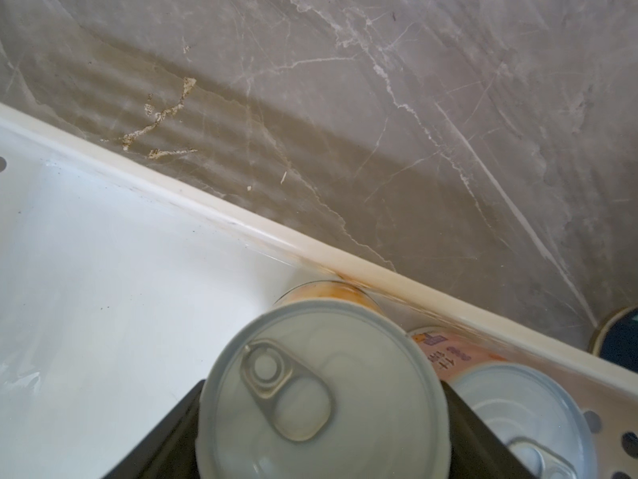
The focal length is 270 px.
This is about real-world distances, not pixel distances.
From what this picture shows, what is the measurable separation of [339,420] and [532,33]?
0.885 feet

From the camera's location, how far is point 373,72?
18.7 centimetres

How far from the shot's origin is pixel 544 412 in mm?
111

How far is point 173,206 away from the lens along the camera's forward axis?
166 mm

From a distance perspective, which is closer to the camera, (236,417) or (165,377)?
(236,417)

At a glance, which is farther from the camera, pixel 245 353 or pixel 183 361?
pixel 183 361

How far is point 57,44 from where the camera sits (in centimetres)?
17.2

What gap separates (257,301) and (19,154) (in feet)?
0.552

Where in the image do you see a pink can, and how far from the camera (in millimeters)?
(515, 398), 111 millimeters

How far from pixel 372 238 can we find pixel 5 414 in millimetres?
239

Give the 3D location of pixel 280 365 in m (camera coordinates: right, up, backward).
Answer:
(-0.012, -0.036, -0.083)

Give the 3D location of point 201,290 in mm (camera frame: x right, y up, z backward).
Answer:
(-73, -30, -165)

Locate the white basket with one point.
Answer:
[217, 208]

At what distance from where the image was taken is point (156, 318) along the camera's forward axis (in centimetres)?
16.3

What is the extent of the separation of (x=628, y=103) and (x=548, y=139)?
0.230 feet

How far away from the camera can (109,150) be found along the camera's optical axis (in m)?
0.168

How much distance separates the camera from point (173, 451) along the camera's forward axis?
0.069 meters

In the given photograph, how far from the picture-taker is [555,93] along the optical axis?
0.196 m

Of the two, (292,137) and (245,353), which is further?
(292,137)
